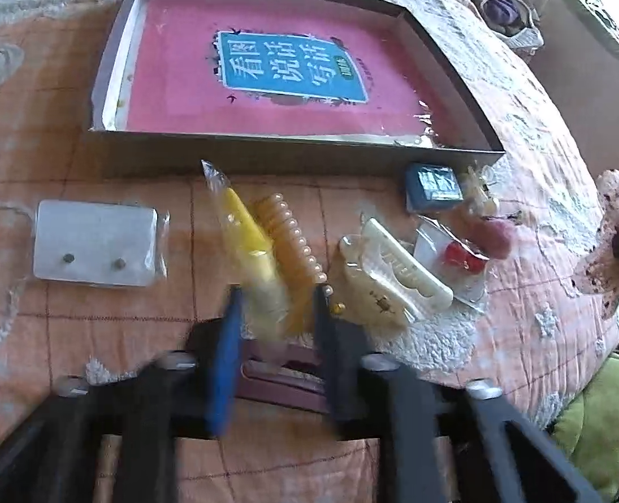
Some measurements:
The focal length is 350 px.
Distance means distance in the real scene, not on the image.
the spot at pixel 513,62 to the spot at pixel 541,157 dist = 266 mm.
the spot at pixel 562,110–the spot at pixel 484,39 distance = 1315 mm.
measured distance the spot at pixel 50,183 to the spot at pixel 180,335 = 115 mm.
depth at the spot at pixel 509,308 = 246 mm.
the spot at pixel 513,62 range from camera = 488 mm.
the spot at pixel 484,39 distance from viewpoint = 486 mm.
